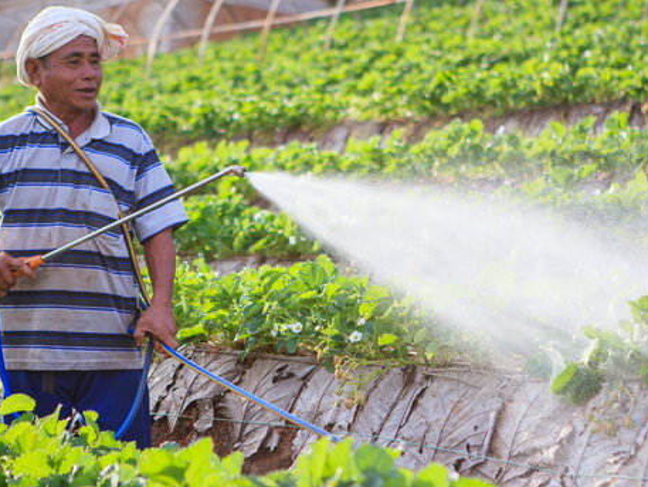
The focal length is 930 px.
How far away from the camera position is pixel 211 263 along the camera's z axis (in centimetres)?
668

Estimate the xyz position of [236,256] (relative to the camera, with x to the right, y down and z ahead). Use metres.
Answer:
(-0.62, 0.09, 6.58)

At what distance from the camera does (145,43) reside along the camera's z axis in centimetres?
1908

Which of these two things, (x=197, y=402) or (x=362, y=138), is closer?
(x=197, y=402)

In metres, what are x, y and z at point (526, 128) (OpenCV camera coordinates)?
(1.89, -1.07, 8.58)

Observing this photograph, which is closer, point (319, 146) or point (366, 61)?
point (319, 146)

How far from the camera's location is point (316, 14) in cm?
1478

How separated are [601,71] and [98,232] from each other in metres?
6.17

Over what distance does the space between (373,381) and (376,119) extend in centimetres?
583

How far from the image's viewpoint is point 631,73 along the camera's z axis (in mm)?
8113

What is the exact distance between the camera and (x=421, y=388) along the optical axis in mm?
3944

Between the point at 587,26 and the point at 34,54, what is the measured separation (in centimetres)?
949

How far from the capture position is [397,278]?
183 inches

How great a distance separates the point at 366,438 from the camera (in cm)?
390

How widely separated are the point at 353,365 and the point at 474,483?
193 cm

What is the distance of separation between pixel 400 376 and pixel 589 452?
0.95 m

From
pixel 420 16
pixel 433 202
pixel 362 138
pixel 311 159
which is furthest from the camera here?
pixel 420 16

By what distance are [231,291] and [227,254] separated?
6.38 ft

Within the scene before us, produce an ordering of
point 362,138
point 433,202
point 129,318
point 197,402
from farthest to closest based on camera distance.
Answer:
point 362,138 > point 433,202 > point 197,402 > point 129,318

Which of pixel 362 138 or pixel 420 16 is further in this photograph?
pixel 420 16

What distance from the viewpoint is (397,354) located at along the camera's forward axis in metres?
4.08

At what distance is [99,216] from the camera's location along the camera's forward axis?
369cm

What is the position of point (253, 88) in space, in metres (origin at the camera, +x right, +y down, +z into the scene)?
(-0.90, -1.98, 11.87)
